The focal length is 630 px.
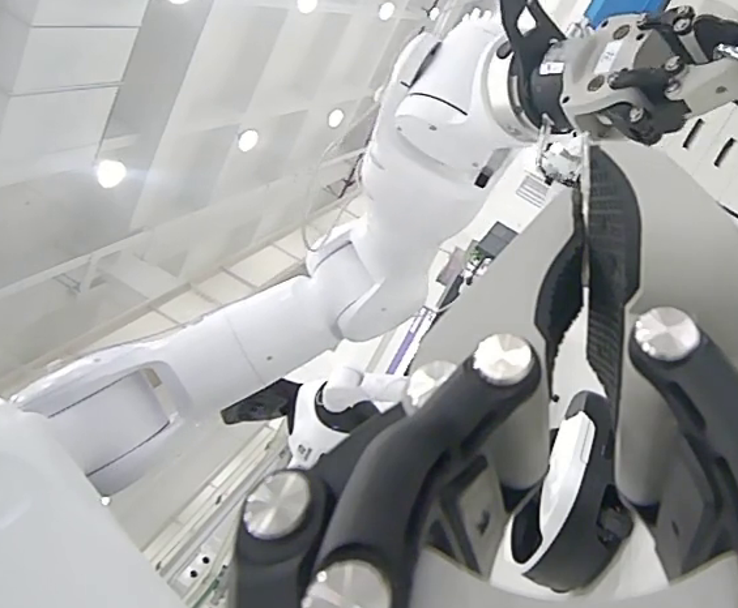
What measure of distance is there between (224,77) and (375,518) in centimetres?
597.2

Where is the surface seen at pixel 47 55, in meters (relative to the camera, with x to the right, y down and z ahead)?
(-1.992, -1.553, 4.243)

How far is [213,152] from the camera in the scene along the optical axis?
6.14 metres

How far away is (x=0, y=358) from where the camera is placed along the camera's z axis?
571.9cm

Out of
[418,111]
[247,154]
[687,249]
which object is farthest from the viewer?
[247,154]

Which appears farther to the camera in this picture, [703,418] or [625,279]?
[625,279]

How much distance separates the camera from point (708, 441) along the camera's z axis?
72 millimetres

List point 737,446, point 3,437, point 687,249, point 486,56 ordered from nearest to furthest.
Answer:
point 737,446 < point 687,249 < point 486,56 < point 3,437

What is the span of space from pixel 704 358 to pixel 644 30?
0.28m

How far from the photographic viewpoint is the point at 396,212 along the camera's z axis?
51.1cm

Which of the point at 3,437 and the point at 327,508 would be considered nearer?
the point at 327,508

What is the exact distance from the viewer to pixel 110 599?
493 mm

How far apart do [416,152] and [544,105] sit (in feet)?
0.43

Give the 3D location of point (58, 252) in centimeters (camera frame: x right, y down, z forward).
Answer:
(-233.2, -42.5, 549.4)

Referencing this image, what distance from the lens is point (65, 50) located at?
14.126 feet

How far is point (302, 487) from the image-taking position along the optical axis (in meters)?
0.08

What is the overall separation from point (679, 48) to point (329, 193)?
802.1 cm

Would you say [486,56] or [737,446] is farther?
[486,56]

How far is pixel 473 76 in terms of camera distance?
0.42 metres

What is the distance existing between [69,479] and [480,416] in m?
0.52

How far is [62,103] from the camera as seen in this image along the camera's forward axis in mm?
4570

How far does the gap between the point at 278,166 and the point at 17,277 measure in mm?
2716

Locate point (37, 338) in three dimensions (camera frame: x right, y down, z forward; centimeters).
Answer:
(-260.4, 24.2, 589.7)
